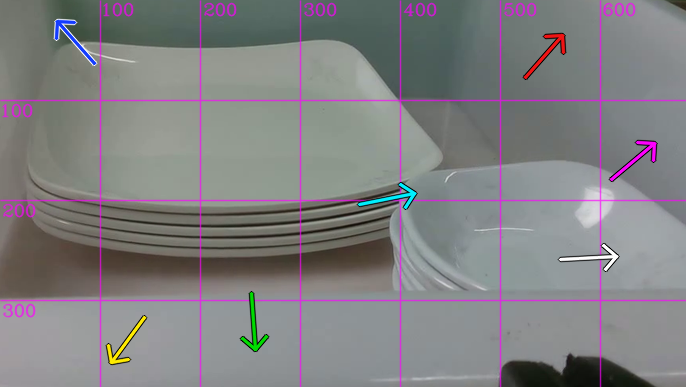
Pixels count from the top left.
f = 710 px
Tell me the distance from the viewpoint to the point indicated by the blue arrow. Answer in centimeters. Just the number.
50.4
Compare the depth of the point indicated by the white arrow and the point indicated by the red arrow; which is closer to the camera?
point indicated by the white arrow
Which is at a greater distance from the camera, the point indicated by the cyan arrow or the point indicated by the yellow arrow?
point indicated by the cyan arrow
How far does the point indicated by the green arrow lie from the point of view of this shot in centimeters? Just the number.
11.1
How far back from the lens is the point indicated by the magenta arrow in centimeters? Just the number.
35.9
